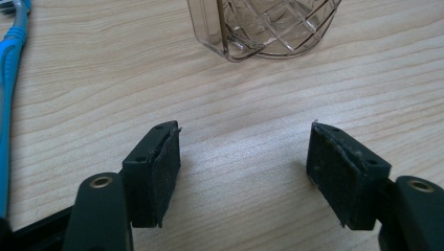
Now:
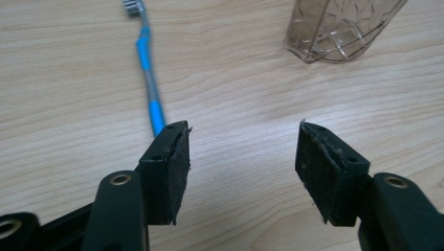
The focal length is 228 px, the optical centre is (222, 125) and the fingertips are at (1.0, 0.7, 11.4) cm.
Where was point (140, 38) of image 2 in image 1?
[3, 41]
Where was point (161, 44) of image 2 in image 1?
[43, 49]
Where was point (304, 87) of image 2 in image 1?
[237, 95]
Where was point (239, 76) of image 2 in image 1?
[141, 87]
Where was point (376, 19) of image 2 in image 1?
out of view
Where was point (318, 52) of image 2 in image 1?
[252, 46]
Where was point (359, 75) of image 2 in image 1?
[314, 74]
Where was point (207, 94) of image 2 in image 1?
[90, 116]
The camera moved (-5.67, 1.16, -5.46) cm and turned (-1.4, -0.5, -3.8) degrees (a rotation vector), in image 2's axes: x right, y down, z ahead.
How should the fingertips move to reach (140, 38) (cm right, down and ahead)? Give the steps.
In image 1: (3, 41)
Lens distortion: small
With the camera's turn undone = (3, 41) rotated by (1.4, 0.5, 3.8) degrees = (11, 21)
Parallax in x = 11 - 140 = -129 px
Pixels from centre = 11 - 222 = -211 px
Depth = (focal length * move right - pixels from centre * move ahead) / parallax = (228 * (-5.67) - (-211) * (-5.46)) / (-129) = (-1292.76 - 1152.06) / (-129) = -2444.82 / (-129) = 19.0 cm
Right of the camera = (x - centre x) * depth / focal length = (140 - 222) * 19.0 / 228 = -6.8 cm
Down from the camera = (y - centre y) * depth / focal length = (38 - 125) * 19.0 / 228 = -7.2 cm
Offset = (right, down, depth) - fingertips = (-6.8, -7.2, 19.0) - (1.0, 0.7, 11.4) = (-7.8, -7.9, 7.6) cm
Between the fingers? no
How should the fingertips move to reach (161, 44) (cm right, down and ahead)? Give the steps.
In image 1: (43, 49)
Lens distortion: small
With the camera's turn undone = (43, 49) rotated by (1.4, 0.5, 3.8) degrees = (50, 32)
Parallax in x = 50 - 161 = -111 px
Pixels from centre = 50 - 222 = -172 px
Depth = (focal length * move right - pixels from centre * move ahead) / parallax = (228 * (-5.67) - (-172) * (-5.46)) / (-111) = (-1292.76 - 939.12) / (-111) = -2231.88 / (-111) = 20.1 cm
Right of the camera = (x - centre x) * depth / focal length = (161 - 222) * 20.1 / 228 = -5.4 cm
Down from the camera = (y - centre y) * depth / focal length = (44 - 125) * 20.1 / 228 = -7.1 cm
Offset = (right, down, depth) - fingertips = (-5.4, -7.1, 20.1) - (1.0, 0.7, 11.4) = (-6.4, -7.8, 8.7) cm
Between the fingers? no
